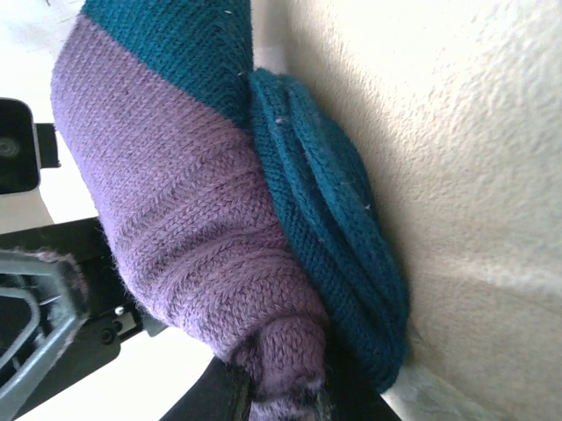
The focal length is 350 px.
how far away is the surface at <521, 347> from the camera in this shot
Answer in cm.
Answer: 4.3 cm or so.
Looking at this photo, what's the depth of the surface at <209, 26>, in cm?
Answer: Estimated at 6.9 cm.
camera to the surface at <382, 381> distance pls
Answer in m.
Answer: Roughly 0.069 m from the viewpoint.
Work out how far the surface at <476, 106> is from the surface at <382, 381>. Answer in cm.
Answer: Around 5.5 cm, point to point.
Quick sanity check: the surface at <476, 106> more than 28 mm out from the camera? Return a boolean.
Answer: true
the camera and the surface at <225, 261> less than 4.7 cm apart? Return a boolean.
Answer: false
